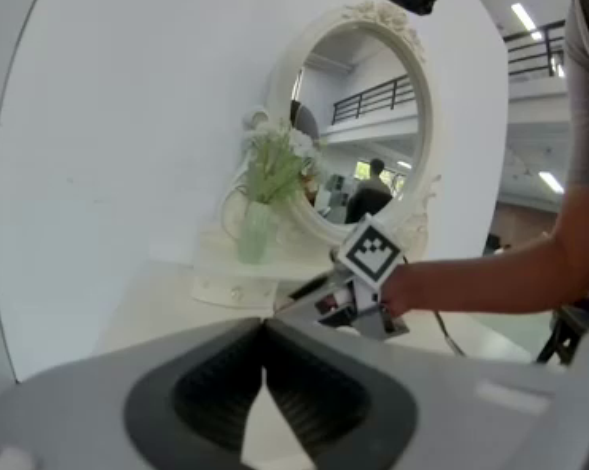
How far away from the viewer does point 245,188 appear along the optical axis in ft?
1.734

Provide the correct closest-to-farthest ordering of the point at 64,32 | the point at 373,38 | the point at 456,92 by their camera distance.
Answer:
the point at 64,32
the point at 373,38
the point at 456,92

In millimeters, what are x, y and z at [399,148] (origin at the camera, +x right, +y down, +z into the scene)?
(340, -265, 713)

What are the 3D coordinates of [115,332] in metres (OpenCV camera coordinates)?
(-0.274, 0.165, 0.307)

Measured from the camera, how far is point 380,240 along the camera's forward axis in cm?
31.3

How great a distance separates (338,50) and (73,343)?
1.168 meters

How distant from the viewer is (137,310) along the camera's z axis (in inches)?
14.71

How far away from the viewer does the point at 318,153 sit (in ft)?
1.468

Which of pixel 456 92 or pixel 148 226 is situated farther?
pixel 456 92

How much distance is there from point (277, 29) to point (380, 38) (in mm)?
333

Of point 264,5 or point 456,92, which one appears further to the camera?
point 456,92

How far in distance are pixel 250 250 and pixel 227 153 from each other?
241 mm

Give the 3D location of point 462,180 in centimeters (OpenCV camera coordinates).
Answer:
(66.3, -19.3, 84.4)

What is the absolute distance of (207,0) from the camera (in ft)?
1.292

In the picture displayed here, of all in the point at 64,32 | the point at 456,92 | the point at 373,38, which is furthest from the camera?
the point at 456,92

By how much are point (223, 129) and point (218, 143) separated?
0.120ft

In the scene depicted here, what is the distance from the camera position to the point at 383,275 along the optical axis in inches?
12.20

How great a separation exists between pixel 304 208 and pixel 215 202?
8.79 inches

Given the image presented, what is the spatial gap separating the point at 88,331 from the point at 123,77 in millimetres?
717

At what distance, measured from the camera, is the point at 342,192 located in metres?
0.680

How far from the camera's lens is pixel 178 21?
0.391 meters

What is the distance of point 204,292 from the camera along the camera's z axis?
453mm

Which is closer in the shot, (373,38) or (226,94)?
(226,94)
